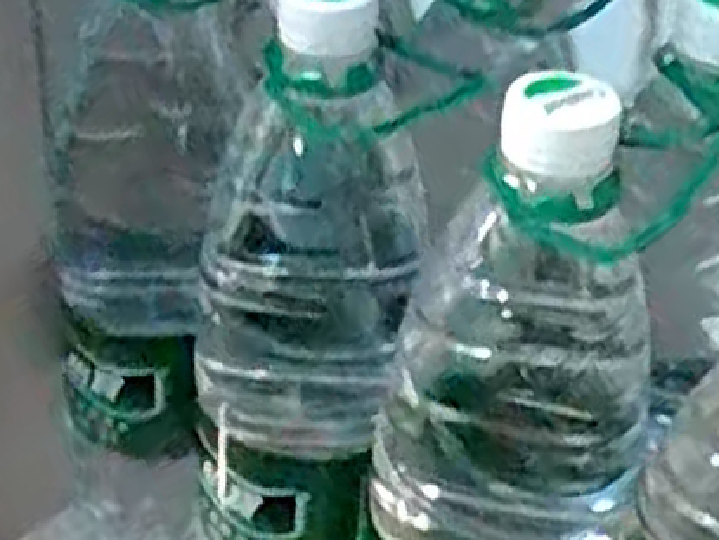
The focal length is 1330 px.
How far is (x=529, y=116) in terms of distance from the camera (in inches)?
14.71

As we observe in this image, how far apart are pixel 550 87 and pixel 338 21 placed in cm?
7.8

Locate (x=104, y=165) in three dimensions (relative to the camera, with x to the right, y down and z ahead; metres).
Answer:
(-0.106, -0.043, 0.546)

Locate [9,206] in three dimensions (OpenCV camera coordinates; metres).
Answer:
(-0.150, -0.027, 0.562)

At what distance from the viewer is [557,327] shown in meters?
0.447

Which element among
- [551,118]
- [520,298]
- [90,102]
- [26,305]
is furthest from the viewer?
[26,305]

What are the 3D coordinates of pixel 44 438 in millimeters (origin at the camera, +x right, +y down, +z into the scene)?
(-144, 77, 606)

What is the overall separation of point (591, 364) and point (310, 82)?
0.131 metres

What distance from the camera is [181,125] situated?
1.692ft

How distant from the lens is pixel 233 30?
0.483 m

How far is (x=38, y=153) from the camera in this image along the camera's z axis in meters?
0.547

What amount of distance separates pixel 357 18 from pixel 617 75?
14.0 centimetres

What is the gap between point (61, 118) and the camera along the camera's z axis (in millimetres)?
539

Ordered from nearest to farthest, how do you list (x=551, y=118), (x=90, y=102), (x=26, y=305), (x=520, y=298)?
(x=551, y=118)
(x=520, y=298)
(x=90, y=102)
(x=26, y=305)

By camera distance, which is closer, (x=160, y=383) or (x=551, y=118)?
(x=551, y=118)

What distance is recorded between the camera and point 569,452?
17.79 inches

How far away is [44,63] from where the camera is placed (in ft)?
1.726

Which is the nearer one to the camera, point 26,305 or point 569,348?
point 569,348

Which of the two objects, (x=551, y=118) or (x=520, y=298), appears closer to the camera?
(x=551, y=118)

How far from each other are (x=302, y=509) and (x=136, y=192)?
0.146 meters

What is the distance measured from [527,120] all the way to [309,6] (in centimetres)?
8.4

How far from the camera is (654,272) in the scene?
1.494 ft
